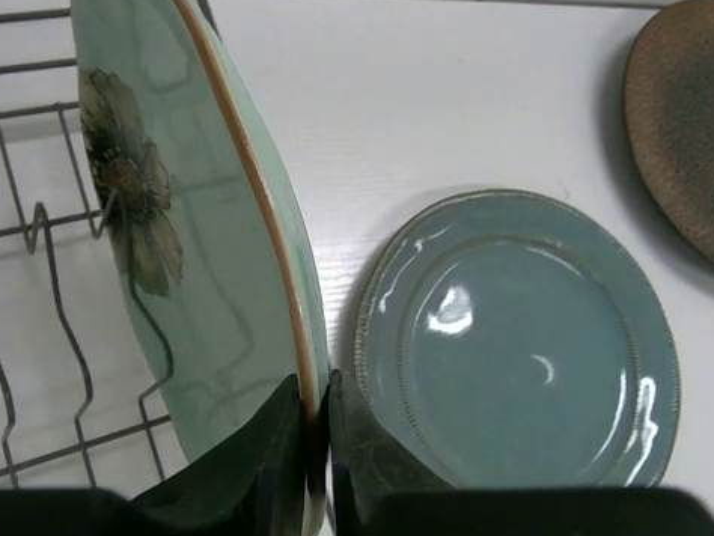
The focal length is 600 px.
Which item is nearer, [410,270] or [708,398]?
[410,270]

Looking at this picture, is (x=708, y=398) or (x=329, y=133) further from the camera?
(x=708, y=398)

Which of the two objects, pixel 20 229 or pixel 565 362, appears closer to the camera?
pixel 20 229

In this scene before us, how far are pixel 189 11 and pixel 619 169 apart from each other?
1.288 ft

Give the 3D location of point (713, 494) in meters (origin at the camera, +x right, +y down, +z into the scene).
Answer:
(0.240, 0.152, 0.393)

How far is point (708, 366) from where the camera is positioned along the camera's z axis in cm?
42.3

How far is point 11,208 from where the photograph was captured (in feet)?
1.00

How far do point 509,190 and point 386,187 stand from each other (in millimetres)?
80

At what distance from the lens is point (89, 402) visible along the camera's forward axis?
28.8cm

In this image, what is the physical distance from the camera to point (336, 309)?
0.35 m

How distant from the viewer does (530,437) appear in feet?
1.17

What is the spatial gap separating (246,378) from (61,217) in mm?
210

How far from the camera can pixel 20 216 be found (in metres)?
0.30

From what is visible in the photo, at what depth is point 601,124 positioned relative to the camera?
1.493ft

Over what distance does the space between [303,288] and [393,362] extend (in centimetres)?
21.6

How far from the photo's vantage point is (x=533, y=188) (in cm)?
41.7

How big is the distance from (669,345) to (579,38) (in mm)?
244

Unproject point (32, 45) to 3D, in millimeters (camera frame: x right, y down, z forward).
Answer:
(-182, -124, 335)

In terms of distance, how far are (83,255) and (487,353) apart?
237mm

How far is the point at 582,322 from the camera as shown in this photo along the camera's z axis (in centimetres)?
38.9

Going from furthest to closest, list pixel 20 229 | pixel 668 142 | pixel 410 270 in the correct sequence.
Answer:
1. pixel 668 142
2. pixel 410 270
3. pixel 20 229

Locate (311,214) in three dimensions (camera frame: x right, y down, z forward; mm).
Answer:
(-28, -31, 359)

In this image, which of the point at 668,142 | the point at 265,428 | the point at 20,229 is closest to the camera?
the point at 265,428
